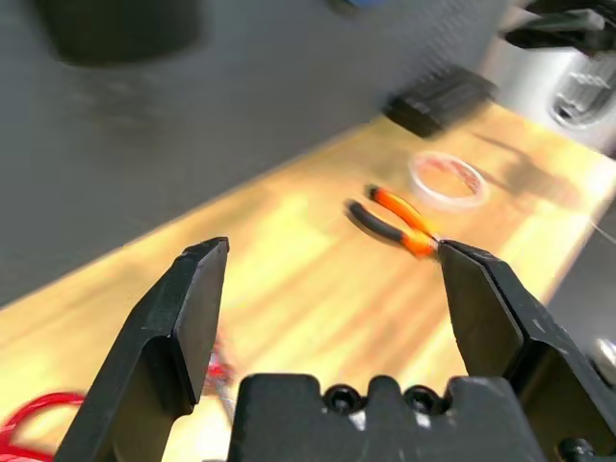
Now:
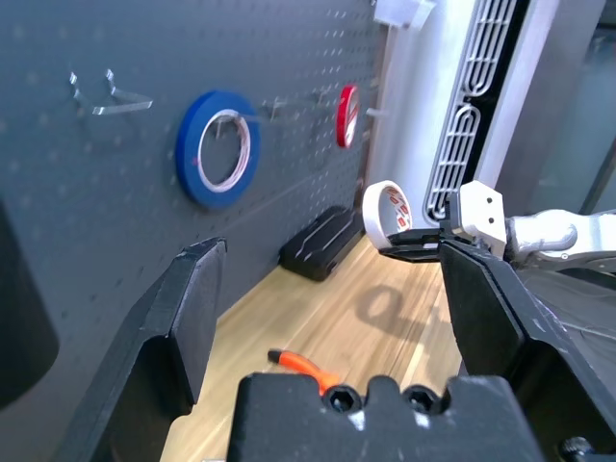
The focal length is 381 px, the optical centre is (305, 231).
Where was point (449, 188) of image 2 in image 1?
[597, 80]
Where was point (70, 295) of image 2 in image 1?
[193, 51]
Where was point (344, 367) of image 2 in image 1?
[444, 221]
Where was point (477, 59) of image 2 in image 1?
out of view
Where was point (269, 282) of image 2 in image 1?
[374, 129]
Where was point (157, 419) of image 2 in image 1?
on the gripper
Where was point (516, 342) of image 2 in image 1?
on the gripper
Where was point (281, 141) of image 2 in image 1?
out of view
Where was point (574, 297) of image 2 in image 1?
out of view
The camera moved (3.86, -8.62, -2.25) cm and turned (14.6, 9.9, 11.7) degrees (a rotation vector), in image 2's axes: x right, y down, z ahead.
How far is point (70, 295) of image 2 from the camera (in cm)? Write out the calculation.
Match in image 1: (193, 51)
Lens distortion: small
Corrected for the turn = (193, 51) rotated by (-14.6, -9.9, -11.7) degrees = (104, 182)
Shift in y = 182 - 295 = -113 px
Pixels from centre = 182 - 231 = -49 px
Depth = (focal length × move down - pixels from centre × move ahead) / shift = (381 × (-8.62) - (-49) × (-2.25)) / (-113) = (-3284.22 - 110.25) / (-113) = -3394.47 / (-113) = 30.0 cm
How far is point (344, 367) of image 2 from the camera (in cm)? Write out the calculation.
Match in image 1: (444, 221)
Lens distortion: small
Corrected for the turn = (444, 221) rotated by (-14.6, -9.9, -11.7) degrees = (380, 296)
Shift in y = 296 - 367 = -71 px
Pixels from centre = 296 - 231 = 65 px
Depth = (focal length × move down - pixels from centre × move ahead) / shift = (381 × (-8.62) - 65 × (-2.25)) / (-71) = (-3284.22 - (-146.25)) / (-71) = -3137.97 / (-71) = 44.2 cm
